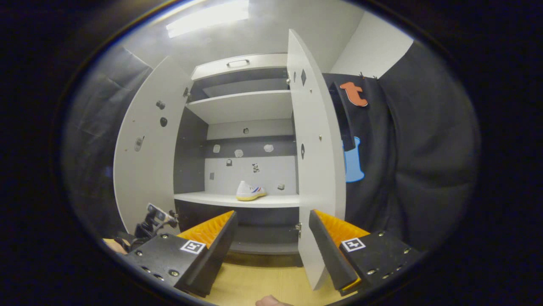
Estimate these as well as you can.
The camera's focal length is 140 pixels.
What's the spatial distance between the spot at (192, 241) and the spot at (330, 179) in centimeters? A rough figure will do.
A straight line from the spot at (192, 241) to the spot at (330, 179) would be 16 centimeters long.
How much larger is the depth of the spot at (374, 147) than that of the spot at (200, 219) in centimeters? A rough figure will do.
Along the depth axis, the spot at (374, 147) lies beyond the spot at (200, 219) by 18 centimeters.
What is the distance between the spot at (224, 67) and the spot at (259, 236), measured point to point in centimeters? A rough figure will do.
The straight-line distance between the spot at (224, 67) and the spot at (259, 236) is 89 centimeters.
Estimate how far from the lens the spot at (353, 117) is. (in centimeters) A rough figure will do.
Measured from the camera, the spot at (353, 117) is 78 centimeters away.
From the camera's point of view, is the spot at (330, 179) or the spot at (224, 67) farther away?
Of the two, the spot at (224, 67) and the spot at (330, 179), the farther is the spot at (224, 67).
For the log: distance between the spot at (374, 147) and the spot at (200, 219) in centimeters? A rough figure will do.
Going straight from the spot at (374, 147) to the spot at (200, 219) covers 113 centimeters.
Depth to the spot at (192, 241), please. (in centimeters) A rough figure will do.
Relative to the camera, the spot at (192, 241) sits at a depth of 6 centimeters.
